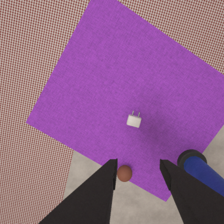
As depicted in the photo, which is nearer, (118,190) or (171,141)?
(171,141)

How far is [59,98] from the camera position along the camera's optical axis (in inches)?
16.81

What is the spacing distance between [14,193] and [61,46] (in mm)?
1650

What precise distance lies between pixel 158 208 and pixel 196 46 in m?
1.356

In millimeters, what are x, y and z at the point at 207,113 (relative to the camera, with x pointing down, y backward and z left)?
(4, -386, -301)

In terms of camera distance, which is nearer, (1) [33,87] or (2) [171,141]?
(2) [171,141]

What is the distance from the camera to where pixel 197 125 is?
395 millimetres

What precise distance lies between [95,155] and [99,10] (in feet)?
1.410

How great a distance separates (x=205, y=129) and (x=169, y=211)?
313 mm

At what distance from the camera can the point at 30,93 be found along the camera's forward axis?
1.406 metres

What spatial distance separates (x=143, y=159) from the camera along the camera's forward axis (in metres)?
0.429

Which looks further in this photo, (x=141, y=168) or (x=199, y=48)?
(x=199, y=48)

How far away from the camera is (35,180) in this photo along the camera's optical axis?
1.550m

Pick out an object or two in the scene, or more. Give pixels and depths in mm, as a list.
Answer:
- charger [134,120]: 387 mm
- ball [124,173]: 395 mm

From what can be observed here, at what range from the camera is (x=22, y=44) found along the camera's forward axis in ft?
4.404

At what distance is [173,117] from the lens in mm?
400

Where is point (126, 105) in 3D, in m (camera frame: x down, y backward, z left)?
(-0.021, -0.409, -0.048)

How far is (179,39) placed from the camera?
1.181m
